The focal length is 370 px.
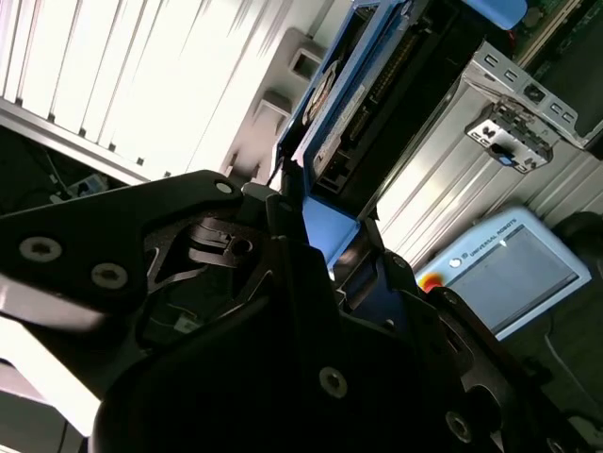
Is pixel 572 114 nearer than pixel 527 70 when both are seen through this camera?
Yes

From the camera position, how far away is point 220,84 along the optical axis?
1.511 feet

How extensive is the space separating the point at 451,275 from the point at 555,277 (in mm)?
174

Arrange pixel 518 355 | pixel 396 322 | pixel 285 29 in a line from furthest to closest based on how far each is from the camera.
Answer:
pixel 518 355 → pixel 285 29 → pixel 396 322

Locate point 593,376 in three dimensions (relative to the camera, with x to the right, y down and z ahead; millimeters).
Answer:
(1594, 823, 2006)

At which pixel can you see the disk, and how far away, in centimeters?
(377, 85), 12.2 centimeters

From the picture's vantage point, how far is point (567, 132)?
32.2cm

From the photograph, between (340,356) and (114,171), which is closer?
(340,356)

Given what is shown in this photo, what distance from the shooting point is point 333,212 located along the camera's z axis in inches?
5.15

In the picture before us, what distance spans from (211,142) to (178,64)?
101 millimetres

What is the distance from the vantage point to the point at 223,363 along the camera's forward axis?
0.07 meters

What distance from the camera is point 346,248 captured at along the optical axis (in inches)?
5.48

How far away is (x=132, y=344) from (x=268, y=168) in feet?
1.48

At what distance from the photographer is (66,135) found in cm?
48.9

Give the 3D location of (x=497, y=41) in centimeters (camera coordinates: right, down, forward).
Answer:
(16.0, -14.7, 29.8)

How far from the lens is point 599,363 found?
77.01 inches

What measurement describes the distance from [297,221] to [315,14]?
392 mm

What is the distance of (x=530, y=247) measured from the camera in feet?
1.83
